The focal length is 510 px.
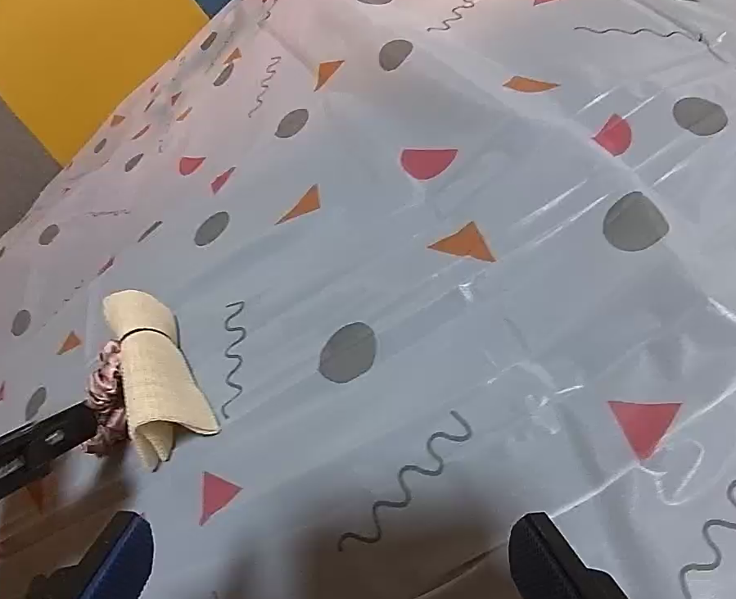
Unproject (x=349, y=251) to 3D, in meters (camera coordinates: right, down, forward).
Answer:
(-0.010, -0.025, 0.264)

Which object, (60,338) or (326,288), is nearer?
(326,288)

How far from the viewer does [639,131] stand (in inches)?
8.77

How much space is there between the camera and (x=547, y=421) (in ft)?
0.558

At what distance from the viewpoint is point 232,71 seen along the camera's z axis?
46.4 cm

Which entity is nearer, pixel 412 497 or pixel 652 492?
pixel 652 492

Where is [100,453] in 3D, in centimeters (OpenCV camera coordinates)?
(-15.9, 8.8, 26.0)

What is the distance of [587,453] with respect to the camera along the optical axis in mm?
157

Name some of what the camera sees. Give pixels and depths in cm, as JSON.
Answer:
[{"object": "cloth roll", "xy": [157, 369], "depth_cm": 23.3}, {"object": "scrunchie", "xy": [106, 394], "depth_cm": 24.8}]

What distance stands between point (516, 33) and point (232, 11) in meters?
0.443

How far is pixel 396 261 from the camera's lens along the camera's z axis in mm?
245

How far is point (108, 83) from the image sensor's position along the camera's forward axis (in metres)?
0.730

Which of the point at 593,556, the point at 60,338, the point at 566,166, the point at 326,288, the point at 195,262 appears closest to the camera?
the point at 593,556

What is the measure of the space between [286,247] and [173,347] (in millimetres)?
85

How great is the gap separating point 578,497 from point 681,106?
21.1 centimetres

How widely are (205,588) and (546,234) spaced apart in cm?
21.7

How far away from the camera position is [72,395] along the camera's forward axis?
31.0 centimetres

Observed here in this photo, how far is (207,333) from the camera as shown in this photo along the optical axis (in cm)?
27.9
